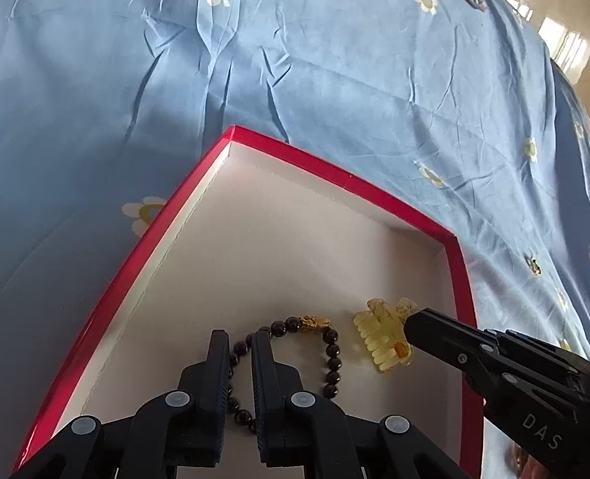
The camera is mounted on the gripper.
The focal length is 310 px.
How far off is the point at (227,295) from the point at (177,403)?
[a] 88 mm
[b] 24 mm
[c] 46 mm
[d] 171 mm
[a]
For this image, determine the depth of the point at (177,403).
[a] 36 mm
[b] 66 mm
[b]
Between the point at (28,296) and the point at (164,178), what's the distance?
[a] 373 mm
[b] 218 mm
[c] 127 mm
[c]
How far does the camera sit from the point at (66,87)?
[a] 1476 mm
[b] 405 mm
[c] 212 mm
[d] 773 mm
[c]
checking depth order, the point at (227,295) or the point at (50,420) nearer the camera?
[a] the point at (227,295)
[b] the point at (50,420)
[b]
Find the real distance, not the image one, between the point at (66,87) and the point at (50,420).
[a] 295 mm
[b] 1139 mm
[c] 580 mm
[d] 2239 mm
[a]
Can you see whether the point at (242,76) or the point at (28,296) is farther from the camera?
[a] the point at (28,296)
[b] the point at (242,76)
[b]
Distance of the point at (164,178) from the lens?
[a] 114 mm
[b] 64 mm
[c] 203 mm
[c]
